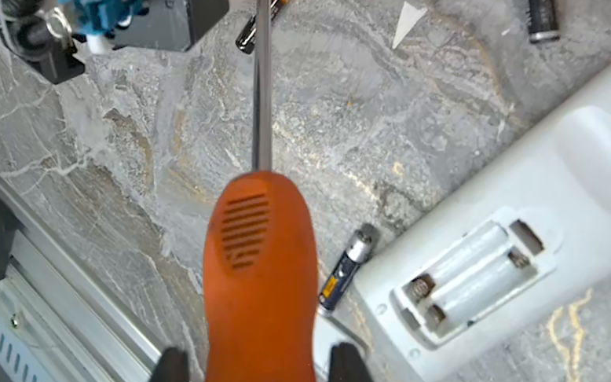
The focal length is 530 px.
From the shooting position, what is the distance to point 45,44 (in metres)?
0.119

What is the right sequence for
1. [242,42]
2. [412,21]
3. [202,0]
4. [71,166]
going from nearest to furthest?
[202,0] < [412,21] < [242,42] < [71,166]

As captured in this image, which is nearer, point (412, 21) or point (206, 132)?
point (412, 21)

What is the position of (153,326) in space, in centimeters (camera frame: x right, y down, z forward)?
(-9.4, 7.4, 33.3)

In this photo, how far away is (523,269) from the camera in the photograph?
20.4cm

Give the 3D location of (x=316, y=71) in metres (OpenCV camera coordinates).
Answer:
(0.004, -0.053, 0.242)

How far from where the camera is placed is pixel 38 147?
1.164 feet

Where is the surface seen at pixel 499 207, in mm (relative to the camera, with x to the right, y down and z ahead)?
(68, 3, 202)

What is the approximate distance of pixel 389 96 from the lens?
0.752ft

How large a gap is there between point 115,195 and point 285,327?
26.8cm

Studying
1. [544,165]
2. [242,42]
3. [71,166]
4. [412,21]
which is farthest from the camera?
[71,166]

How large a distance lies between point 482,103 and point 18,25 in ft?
0.554

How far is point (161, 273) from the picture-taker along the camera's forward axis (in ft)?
1.051

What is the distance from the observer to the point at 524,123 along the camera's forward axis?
0.209 meters

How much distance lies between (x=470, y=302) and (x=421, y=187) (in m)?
0.045

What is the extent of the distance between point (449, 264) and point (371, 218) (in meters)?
0.044

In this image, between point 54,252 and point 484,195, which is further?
point 54,252

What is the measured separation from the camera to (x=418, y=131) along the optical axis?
22.8 centimetres

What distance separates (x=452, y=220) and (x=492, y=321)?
1.39 inches

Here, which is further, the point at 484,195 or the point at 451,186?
the point at 451,186

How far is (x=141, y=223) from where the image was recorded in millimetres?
320

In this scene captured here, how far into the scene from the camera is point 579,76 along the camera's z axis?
19.6 centimetres
